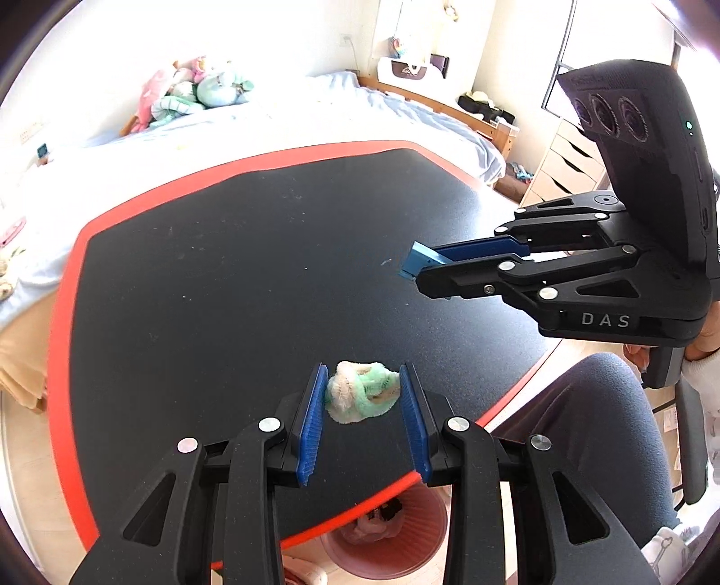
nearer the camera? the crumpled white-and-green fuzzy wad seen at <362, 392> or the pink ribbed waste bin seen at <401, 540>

crumpled white-and-green fuzzy wad

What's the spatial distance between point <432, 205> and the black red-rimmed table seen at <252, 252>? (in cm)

25.8

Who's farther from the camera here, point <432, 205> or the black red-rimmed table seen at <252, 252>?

point <432, 205>

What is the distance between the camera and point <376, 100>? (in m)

1.038

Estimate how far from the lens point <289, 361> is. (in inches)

8.3

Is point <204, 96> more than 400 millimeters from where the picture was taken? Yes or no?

yes

